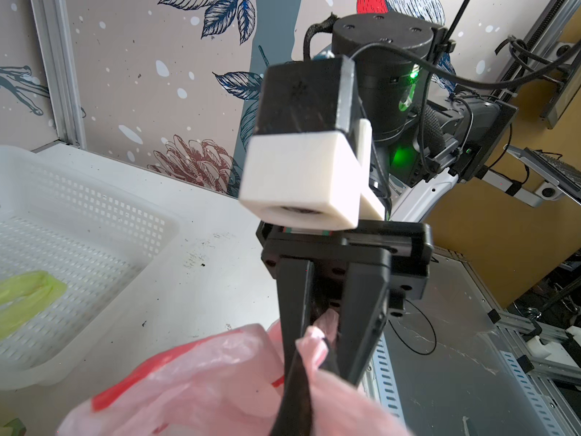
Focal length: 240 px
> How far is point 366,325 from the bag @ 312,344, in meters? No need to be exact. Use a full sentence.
Point 366,325 and the bag @ 312,344 are 0.04 m apart.
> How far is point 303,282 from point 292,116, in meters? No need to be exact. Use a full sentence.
Point 303,282 and point 292,116 are 0.09 m apart.
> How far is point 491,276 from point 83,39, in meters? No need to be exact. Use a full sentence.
Point 491,276 and point 83,39 are 1.50 m apart.
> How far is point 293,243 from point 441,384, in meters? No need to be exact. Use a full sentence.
Point 293,243 and point 441,384 are 0.53 m apart.
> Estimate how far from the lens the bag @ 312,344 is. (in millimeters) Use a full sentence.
From the lens, the bag @ 312,344 is about 88 mm away.
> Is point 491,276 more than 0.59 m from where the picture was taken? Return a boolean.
True
